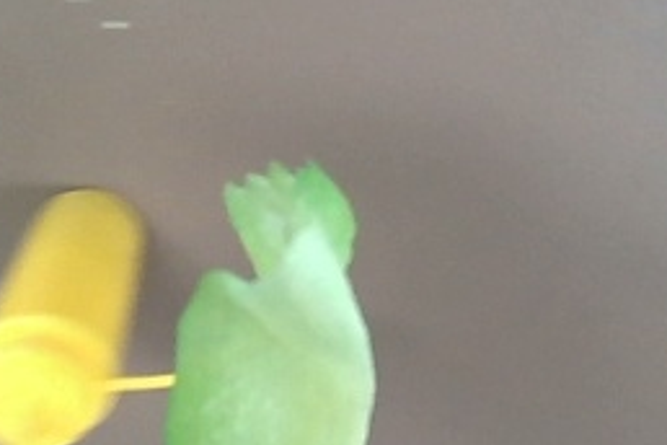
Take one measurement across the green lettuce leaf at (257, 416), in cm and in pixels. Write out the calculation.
True size ≈ 3.6 cm
Opposite edges: (165, 427), (373, 403)
Apparent size = sqrt((373 - 165)^2 + (427 - 403)^2) = 209 px
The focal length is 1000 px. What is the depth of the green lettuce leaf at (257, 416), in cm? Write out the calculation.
Distance = focal length * true size / apparent size = 1000 * 3.6 / 209 = 17.2 cm
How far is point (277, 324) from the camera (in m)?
0.17
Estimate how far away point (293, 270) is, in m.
0.18
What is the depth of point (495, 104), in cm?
45.5
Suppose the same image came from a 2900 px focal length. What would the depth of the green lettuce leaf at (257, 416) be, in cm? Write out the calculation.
Distance = focal length * true size / apparent size = 2900 * 3.6 / 209 = 50.0 cm
